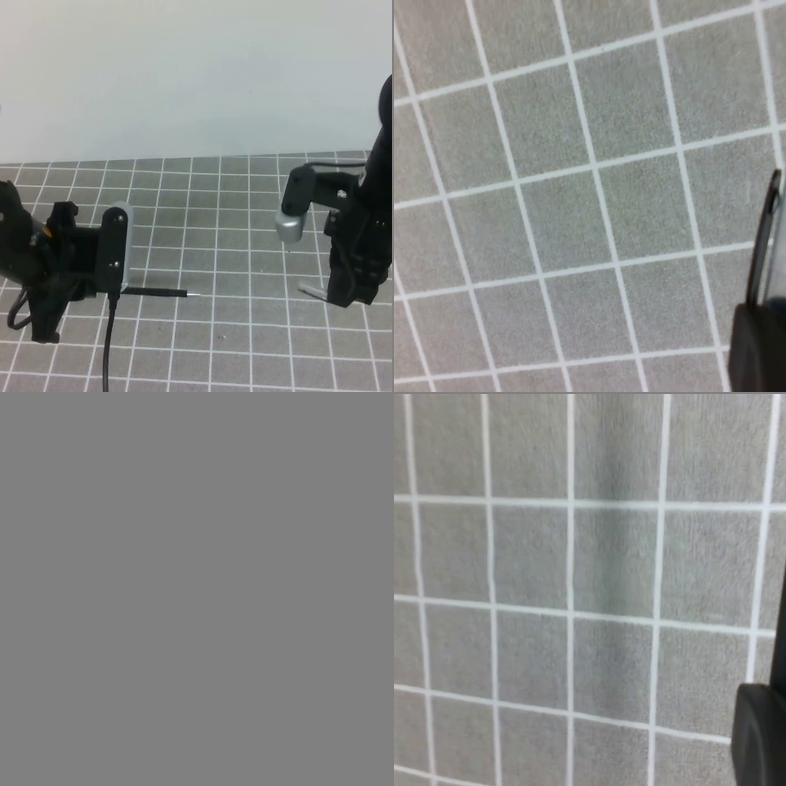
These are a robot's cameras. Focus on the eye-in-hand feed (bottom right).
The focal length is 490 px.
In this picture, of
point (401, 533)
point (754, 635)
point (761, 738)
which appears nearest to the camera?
point (761, 738)

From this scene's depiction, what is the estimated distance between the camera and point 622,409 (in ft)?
0.71

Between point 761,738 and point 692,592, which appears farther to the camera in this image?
point 692,592

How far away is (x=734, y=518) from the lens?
0.21 meters

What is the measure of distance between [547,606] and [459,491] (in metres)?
0.07

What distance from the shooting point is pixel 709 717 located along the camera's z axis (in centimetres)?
22.9

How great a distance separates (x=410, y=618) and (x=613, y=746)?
130 millimetres

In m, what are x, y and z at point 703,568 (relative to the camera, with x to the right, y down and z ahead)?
(0.050, -0.010, 0.217)

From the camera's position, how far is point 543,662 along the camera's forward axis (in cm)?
25.2

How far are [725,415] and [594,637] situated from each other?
0.12 metres

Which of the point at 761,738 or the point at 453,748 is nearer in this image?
the point at 761,738

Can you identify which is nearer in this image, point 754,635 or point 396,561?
point 754,635

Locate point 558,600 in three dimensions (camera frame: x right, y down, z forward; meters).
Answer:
(-0.016, 0.005, 0.243)

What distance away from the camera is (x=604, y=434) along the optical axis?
8.72 inches

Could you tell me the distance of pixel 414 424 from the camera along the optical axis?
0.25m

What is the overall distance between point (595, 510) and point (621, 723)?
0.345 ft

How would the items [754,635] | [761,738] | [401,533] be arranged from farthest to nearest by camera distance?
[401,533] > [754,635] > [761,738]

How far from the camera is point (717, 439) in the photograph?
8.13 inches

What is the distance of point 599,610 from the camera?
9.33 inches

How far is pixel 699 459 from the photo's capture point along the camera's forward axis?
0.689 ft

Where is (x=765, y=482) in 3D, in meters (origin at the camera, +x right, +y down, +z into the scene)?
(0.072, -0.044, 0.203)

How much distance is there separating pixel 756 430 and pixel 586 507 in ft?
0.26

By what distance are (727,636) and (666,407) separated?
102 millimetres
